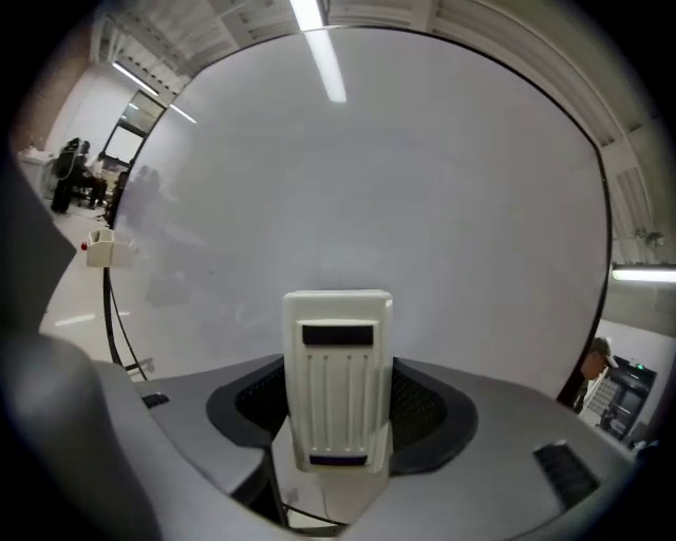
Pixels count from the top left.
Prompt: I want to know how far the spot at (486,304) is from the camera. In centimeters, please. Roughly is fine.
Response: around 8 centimetres

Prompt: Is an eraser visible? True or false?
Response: true

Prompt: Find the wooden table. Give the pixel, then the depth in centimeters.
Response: There isn't a wooden table in this view.

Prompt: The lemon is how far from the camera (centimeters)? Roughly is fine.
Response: I don't see a lemon.

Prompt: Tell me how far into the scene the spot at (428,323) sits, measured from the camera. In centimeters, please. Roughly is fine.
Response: around 9 centimetres

